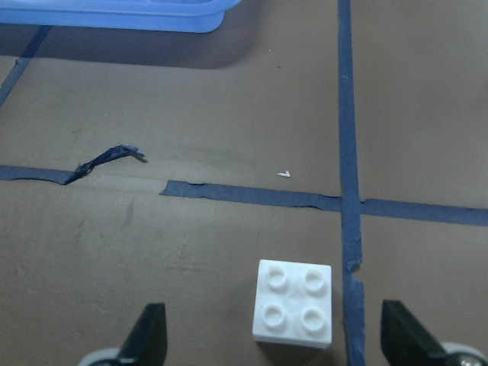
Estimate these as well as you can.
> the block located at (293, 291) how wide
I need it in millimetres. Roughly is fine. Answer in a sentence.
The block located at (293, 291) is roughly 32mm across.
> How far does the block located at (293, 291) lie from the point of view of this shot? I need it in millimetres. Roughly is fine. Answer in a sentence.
The picture puts the block located at (293, 291) at a depth of 151mm.
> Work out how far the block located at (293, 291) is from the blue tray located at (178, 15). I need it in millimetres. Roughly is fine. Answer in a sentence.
distance from the block located at (293, 291) to the blue tray located at (178, 15) is roughly 194mm
